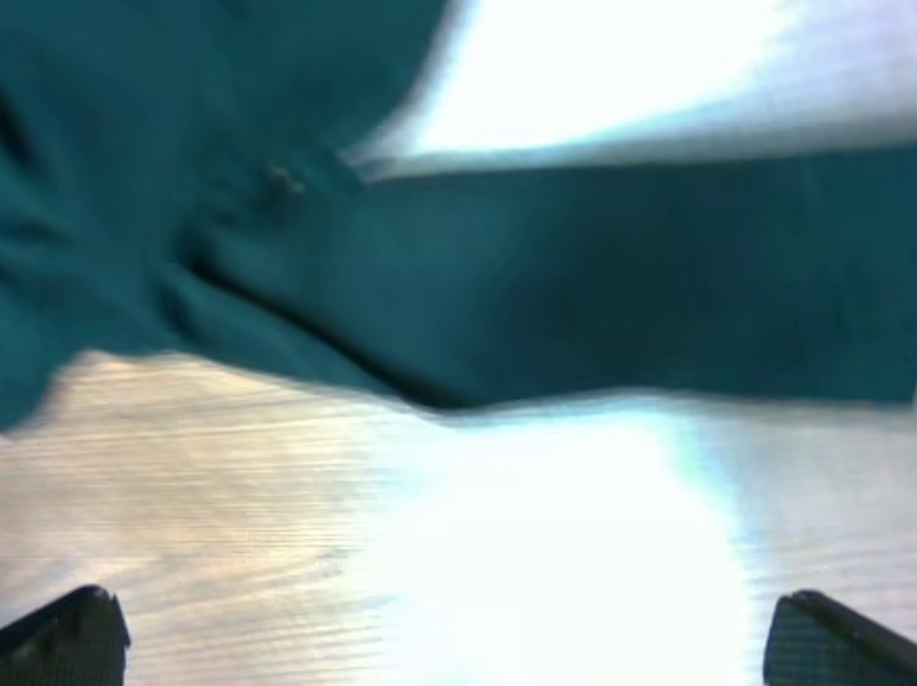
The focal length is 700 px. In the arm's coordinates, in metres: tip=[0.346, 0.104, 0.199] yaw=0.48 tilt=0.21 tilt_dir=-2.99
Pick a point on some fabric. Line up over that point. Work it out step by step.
Fabric: at (88, 193)
Going straight down, the gripper lands at: (549, 282)
Error right in the image ≈ -0.212 m
Error up in the image ≈ 0.030 m
Image right, in the arm's axes = (cos(yaw), sin(yaw)) = (cos(0.48), sin(0.48)) = (0.887, 0.462)
Image up, in the arm's axes = (-sin(yaw), cos(yaw)) = (-0.462, 0.887)
Move = error right · image right + error up · image up = -0.212 · (0.887, 0.462) + 0.030 · (-0.462, 0.887) = (-0.202, -0.071) m
Target = tip + move = (0.346, 0.104) + (-0.202, -0.071) = (0.144, 0.033) m
Distance to move = √((-0.202)² + (-0.071)²) = 0.214 m
Already lined up (within 0.02 m)? 0.214 ≥ 0.02, so no
